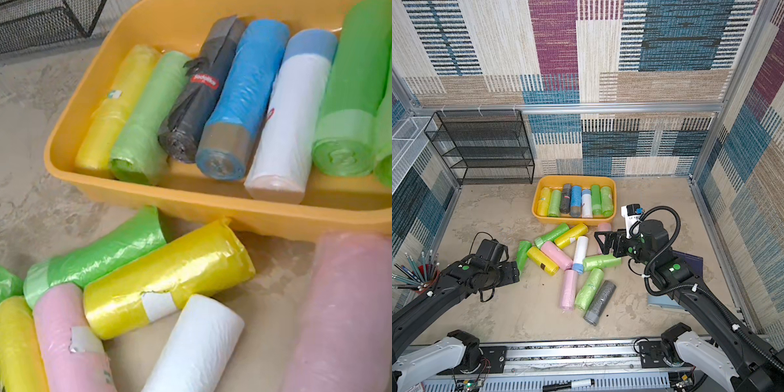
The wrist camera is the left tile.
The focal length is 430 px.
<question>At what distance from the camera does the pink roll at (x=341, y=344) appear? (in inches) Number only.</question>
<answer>10.7</answer>
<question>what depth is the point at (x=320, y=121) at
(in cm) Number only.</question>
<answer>36.9</answer>
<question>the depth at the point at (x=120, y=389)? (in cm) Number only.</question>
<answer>34.4</answer>
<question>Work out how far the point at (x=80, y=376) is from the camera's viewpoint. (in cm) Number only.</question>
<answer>31.2</answer>
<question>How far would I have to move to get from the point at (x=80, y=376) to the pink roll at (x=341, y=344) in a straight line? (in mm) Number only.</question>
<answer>181</answer>
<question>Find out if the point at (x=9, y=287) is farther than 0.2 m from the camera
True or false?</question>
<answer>true</answer>
